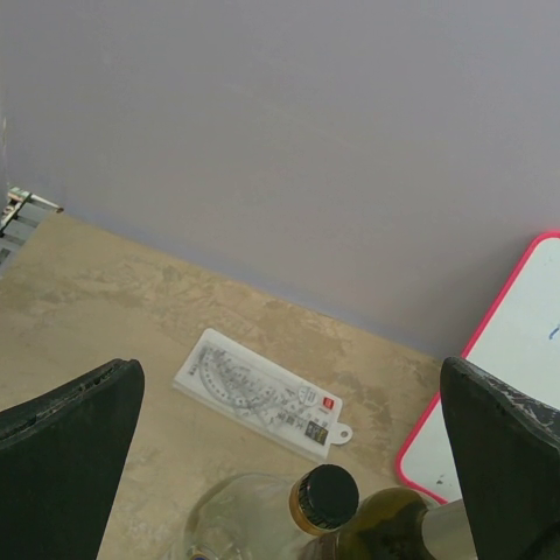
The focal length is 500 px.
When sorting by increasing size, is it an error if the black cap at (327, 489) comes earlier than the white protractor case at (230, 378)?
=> no
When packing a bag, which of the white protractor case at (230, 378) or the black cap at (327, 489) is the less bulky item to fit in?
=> the black cap
